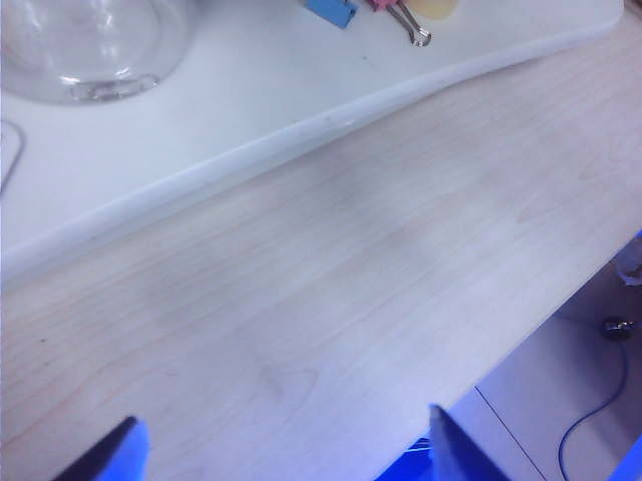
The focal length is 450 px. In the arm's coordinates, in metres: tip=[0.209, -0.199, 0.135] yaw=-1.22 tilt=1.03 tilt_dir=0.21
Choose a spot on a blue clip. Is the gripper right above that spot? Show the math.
Blue clip: pixel (339, 15)
Going straight down, the gripper lands at: (242, 462)
Error right in the image ≈ 0.023 m
Error up in the image ≈ 0.218 m
Image right, in the arm's axes = (cos(yaw), sin(yaw)) = (cos(-1.22), sin(-1.22)) = (0.344, -0.939)
Image up, in the arm's axes = (-sin(yaw), cos(yaw)) = (0.939, 0.344)
Move = error right × image right + error up × image up = 0.023 × (0.344, -0.939) + 0.218 × (0.939, 0.344) = (0.213, 0.053) m
New position = tip + move = (0.209, -0.199) + (0.213, 0.053) = (0.422, -0.146) m
Distance to move = √(0.213² + 0.053²) = 0.219 m
Lined up (within 0.02 m)? 0.219 ≥ 0.02, so no
